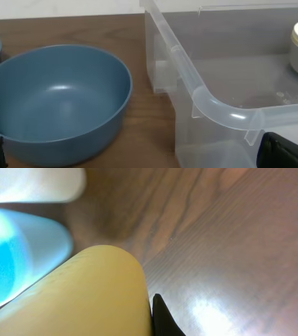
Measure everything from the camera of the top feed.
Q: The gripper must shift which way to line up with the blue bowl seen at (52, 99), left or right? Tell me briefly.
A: Left for the blue bowl seen at (52, 99).
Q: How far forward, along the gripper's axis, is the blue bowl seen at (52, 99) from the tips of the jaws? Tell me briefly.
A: About 21.5 cm, forward only.
